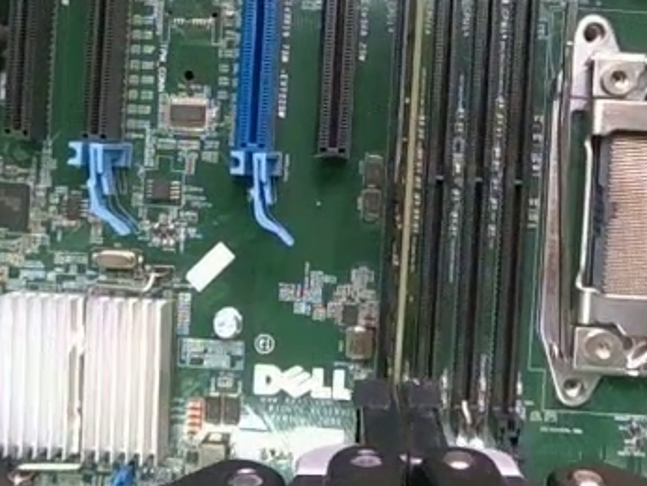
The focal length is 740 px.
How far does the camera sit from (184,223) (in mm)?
199

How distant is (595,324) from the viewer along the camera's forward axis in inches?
7.56

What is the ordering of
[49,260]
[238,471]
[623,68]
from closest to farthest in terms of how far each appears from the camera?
[238,471]
[623,68]
[49,260]

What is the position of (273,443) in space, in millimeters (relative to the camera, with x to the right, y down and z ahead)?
(-13, 53, 204)

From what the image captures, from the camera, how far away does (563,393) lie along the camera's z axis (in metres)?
0.198

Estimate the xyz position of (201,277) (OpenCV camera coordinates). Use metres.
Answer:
(-0.033, 0.009, 0.200)

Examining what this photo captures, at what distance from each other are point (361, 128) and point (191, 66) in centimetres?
4.9

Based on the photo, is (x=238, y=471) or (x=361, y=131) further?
(x=361, y=131)

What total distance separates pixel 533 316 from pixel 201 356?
0.089 m

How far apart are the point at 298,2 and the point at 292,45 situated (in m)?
0.012

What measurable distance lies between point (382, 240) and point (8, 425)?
0.107 m

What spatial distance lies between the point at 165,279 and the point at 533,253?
98mm

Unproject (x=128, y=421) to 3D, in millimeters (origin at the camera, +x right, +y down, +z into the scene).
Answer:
(-50, 45, 196)

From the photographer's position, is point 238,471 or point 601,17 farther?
point 601,17

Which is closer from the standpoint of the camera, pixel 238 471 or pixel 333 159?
pixel 238 471

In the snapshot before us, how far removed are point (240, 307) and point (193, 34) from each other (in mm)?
74

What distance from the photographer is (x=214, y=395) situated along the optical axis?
0.668 ft

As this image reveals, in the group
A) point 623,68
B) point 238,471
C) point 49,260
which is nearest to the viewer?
point 238,471

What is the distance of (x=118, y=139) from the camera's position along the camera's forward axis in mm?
194

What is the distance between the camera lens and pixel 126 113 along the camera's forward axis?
0.197 meters

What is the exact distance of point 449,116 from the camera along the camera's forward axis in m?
0.190

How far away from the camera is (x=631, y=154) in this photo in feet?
0.617

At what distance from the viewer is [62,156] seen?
20.0 cm
